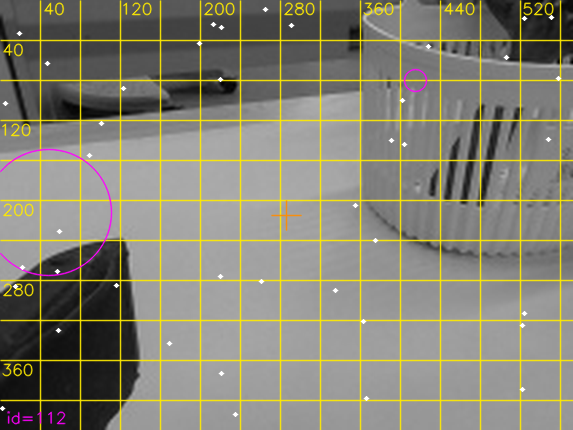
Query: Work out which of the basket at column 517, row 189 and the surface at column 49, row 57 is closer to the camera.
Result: basket at column 517, row 189
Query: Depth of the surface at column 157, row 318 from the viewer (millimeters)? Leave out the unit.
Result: 252
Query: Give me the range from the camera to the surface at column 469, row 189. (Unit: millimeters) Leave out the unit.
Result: 266
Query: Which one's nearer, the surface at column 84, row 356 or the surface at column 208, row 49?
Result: surface at column 84, row 356
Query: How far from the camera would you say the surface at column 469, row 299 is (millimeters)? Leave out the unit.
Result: 259
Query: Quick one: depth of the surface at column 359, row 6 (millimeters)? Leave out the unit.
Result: 1516
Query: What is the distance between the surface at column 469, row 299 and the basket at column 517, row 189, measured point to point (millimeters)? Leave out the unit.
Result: 55
